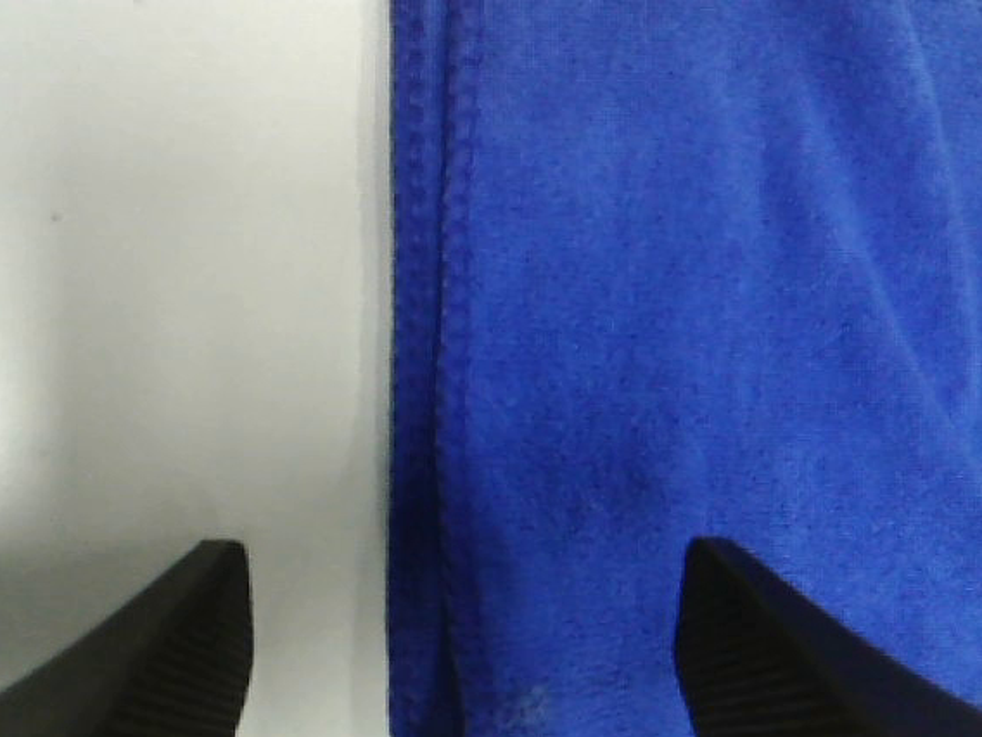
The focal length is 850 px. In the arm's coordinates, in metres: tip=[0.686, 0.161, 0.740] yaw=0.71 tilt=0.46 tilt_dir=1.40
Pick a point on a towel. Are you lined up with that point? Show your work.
Towel: at (709, 234)
Going straight down, the gripper lands at: (442, 585)
Offset right in the image ≈ 0.053 m
Offset up in the image ≈ 0.055 m
Image right, in the arm's axes = (cos(yaw), sin(yaw)) = (cos(0.71), sin(0.71)) = (0.758, 0.652)
Image up, in the arm's axes = (-sin(yaw), cos(yaw)) = (-0.652, 0.758)
Move = offset right · image right + offset up · image up = 0.053 · (0.758, 0.652) + 0.055 · (-0.652, 0.758) = (0.004, 0.076) m
Target = tip + move = (0.686, 0.161) + (0.004, 0.076) = (0.690, 0.237) m
Distance to move = √(0.004² + 0.076²) = 0.076 m
Lined up (within 0.02 m)? 0.076 ≥ 0.02, so no
